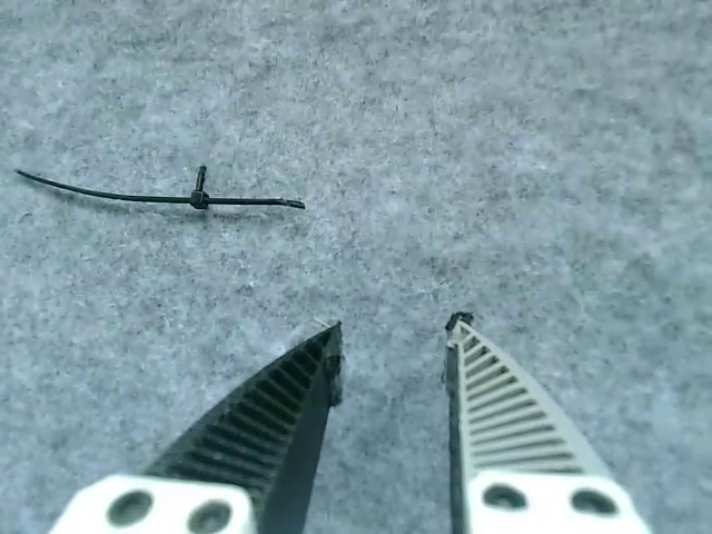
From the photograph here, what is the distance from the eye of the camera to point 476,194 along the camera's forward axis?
0.141 metres

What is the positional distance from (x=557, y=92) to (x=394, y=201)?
54mm

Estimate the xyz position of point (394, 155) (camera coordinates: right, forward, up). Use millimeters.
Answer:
(11, 148, 33)

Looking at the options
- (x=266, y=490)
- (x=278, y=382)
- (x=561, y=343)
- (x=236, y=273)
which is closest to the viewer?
(x=266, y=490)

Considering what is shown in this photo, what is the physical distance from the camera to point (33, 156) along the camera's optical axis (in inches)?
7.03

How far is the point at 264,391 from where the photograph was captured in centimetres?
10.6

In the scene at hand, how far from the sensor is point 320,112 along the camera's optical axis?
0.513ft

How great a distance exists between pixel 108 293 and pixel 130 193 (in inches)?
1.33

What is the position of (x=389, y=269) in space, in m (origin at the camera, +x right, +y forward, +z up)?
(0.010, 0.143, -0.001)

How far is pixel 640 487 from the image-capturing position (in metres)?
0.120

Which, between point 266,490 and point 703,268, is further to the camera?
point 703,268

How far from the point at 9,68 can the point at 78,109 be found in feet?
0.131

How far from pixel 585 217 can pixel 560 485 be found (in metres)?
0.080

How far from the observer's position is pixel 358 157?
151 millimetres

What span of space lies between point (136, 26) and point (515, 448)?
182mm

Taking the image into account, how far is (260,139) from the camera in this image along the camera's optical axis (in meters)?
0.159

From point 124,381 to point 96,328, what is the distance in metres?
0.020

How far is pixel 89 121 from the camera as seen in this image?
17.6 cm

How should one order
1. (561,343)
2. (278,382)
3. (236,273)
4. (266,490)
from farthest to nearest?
(236,273) > (561,343) > (278,382) > (266,490)

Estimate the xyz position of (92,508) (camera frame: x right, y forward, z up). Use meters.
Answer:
(-0.038, 0.073, -0.035)

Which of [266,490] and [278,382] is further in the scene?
[278,382]

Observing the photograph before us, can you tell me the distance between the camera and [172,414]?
149 millimetres

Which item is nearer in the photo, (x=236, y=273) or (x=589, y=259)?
(x=589, y=259)
